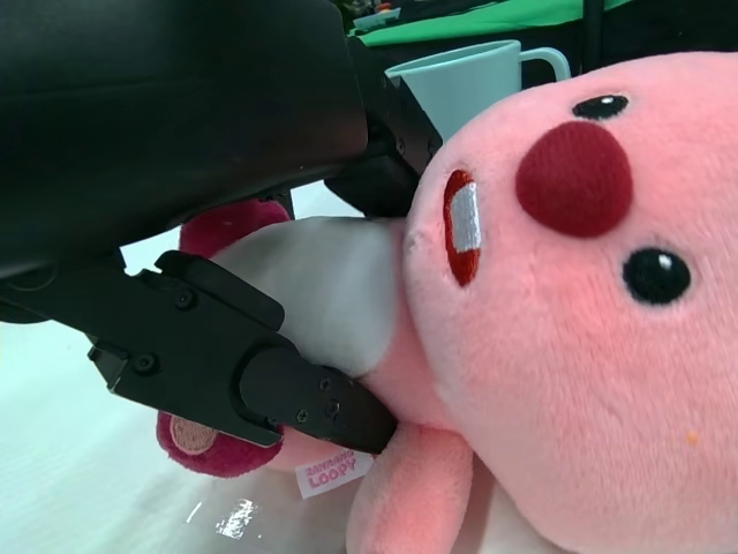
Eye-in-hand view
Query: How far off is the cup from whoever took this picture in cm? Format: JSON
Result: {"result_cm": 26.4}
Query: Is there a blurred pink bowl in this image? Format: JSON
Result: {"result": false}
Query: Is there a small label in this image? Format: JSON
Result: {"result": true}
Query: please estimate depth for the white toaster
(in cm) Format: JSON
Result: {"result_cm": null}
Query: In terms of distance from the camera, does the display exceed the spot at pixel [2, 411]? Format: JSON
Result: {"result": null}
